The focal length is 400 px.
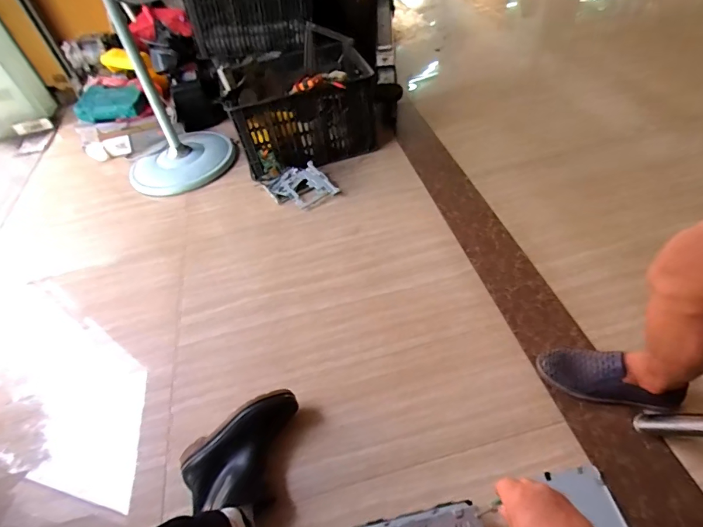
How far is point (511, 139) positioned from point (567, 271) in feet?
2.527

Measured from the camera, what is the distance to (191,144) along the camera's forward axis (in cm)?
166.8

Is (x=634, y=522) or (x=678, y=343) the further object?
(x=634, y=522)

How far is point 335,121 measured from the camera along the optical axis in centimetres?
141.4

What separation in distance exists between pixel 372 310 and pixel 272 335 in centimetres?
25.8

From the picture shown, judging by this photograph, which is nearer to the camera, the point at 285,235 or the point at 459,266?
the point at 459,266

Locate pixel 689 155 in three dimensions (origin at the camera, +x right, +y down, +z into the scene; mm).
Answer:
(1125, -360, 1307)

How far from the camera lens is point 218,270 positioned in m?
1.157

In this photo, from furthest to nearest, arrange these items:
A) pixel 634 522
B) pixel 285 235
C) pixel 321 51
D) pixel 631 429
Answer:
pixel 321 51, pixel 285 235, pixel 631 429, pixel 634 522

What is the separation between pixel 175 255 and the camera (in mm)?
1246

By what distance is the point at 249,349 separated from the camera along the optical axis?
97.1cm

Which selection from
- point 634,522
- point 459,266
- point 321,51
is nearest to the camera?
point 634,522

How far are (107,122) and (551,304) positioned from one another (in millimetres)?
1927

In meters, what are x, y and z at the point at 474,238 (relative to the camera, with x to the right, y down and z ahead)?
(0.356, -0.071, 1.146)

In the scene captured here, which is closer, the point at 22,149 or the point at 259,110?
the point at 259,110

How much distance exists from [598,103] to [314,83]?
1.303 meters

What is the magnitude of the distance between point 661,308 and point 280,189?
113.3 centimetres

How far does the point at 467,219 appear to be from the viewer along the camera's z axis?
3.943 feet

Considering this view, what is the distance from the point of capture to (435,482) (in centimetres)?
74.6

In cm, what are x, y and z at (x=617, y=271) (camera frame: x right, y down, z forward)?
(65.5, 2.0, 97.0)

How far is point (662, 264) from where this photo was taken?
19.39 inches

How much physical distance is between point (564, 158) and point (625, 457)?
1013 millimetres

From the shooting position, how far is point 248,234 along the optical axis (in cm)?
124.8
